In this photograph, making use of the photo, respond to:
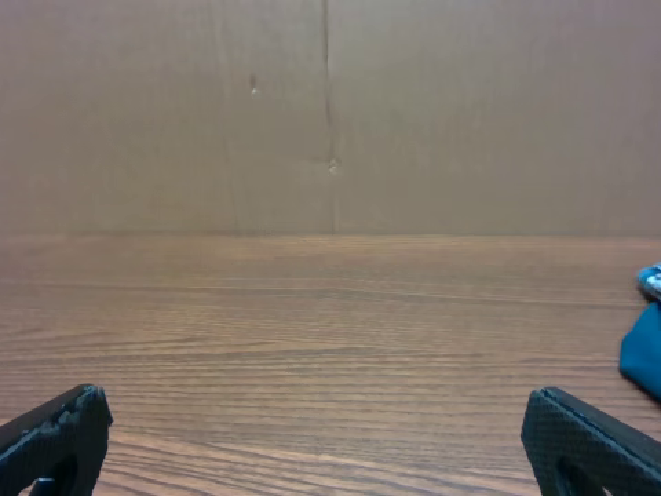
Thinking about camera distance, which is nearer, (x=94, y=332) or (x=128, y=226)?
(x=94, y=332)

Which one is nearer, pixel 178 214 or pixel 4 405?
pixel 4 405

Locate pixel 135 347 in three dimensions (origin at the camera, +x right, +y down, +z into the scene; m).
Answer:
(-0.190, 0.097, 0.428)

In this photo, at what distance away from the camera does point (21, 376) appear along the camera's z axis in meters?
0.396

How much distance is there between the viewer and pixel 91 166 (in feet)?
2.176

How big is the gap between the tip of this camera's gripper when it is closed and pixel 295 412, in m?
0.264

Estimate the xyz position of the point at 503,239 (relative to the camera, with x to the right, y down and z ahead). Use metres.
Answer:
(0.228, -0.012, 0.598)

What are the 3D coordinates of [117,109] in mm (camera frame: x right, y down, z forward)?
(-303, -197, 622)

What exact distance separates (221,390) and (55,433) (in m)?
0.308

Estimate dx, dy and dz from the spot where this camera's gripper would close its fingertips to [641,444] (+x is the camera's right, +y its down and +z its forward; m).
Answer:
(0.050, -0.005, -0.027)

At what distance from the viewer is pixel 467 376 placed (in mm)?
368

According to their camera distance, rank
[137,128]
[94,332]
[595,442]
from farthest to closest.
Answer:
1. [137,128]
2. [94,332]
3. [595,442]

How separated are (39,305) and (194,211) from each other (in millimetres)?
243

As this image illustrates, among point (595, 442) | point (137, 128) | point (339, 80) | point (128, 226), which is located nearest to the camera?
point (595, 442)

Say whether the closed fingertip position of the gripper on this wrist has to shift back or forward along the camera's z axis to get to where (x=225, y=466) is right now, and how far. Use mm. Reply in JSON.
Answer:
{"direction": "forward", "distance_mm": 206}

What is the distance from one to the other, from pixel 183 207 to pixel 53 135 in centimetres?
22.3

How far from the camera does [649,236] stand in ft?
1.911

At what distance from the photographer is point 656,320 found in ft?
1.304

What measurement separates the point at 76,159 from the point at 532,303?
2.145 ft

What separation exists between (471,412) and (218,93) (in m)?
0.490

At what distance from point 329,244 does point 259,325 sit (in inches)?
7.88

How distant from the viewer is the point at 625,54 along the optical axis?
0.512m

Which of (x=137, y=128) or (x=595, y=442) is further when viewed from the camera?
(x=137, y=128)

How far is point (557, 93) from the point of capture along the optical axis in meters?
0.537

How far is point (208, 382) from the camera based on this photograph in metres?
0.377

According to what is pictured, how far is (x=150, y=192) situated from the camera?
668 millimetres

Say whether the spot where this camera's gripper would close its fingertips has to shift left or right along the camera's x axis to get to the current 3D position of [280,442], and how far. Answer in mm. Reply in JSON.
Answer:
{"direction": "left", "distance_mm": 33}
